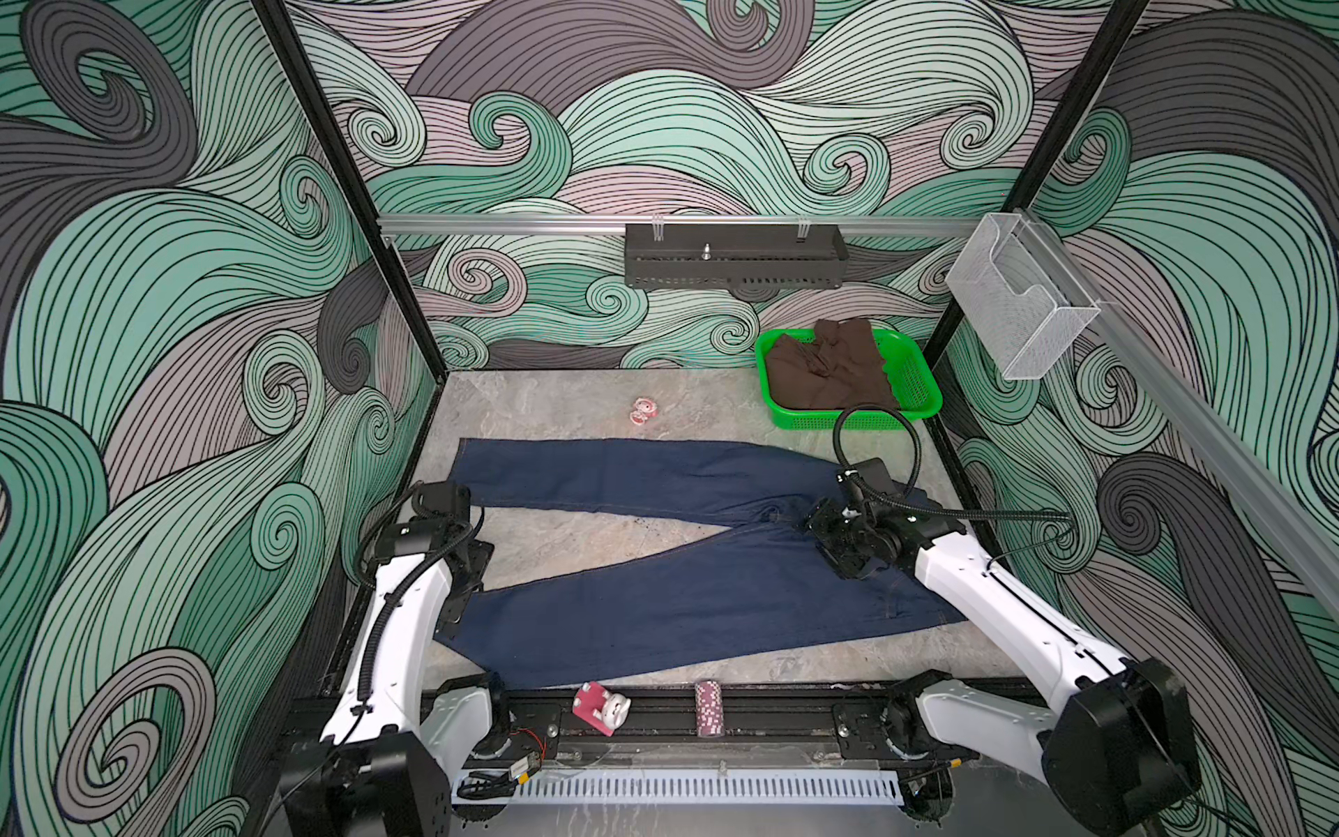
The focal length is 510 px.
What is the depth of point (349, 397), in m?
0.929
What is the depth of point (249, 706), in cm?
69.4
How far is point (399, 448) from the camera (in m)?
1.107
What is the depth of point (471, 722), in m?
0.597
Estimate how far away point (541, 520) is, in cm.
99.0
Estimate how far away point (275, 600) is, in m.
0.746
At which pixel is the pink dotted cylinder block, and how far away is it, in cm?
(709, 699), 74.7 cm
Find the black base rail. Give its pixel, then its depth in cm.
(540, 720), 75.0 cm
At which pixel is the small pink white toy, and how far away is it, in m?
(644, 408), 1.131 m
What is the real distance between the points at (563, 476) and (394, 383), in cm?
42.3
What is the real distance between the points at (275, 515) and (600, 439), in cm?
57.8
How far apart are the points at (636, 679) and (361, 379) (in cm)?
73.9
